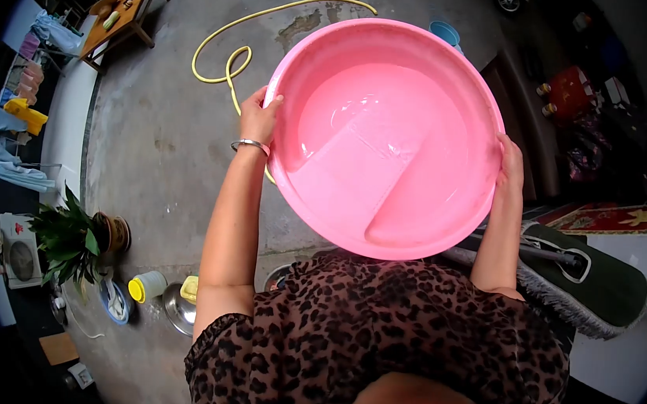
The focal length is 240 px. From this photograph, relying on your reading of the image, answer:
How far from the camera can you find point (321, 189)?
0.40 metres

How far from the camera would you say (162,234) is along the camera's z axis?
153.5cm

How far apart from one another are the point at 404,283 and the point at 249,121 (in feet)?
1.05

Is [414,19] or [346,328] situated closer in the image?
[346,328]

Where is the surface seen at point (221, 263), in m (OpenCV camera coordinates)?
(-0.145, 0.090, 0.315)

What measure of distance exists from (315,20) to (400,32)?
1670mm

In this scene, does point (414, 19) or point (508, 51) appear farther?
point (414, 19)

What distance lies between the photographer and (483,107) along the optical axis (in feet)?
1.38

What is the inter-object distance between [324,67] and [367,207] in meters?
0.31

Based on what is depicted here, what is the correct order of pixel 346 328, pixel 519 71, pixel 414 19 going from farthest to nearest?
pixel 414 19
pixel 519 71
pixel 346 328

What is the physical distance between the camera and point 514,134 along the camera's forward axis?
115.5 cm

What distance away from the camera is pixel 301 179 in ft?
1.31

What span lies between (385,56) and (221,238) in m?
0.51

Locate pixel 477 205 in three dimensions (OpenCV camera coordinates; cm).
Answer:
(30.3, 1.3, 40.5)

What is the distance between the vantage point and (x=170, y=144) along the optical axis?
156.3cm

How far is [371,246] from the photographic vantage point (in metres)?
0.39

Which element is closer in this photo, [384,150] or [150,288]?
[384,150]

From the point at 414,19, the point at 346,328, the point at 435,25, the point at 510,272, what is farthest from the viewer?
the point at 414,19

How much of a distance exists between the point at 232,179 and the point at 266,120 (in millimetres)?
102

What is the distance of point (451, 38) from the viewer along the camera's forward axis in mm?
1253

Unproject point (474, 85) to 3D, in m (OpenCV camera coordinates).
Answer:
(0.340, -0.260, 0.419)

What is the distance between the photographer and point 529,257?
0.54 metres

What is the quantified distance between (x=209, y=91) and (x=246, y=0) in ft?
3.48
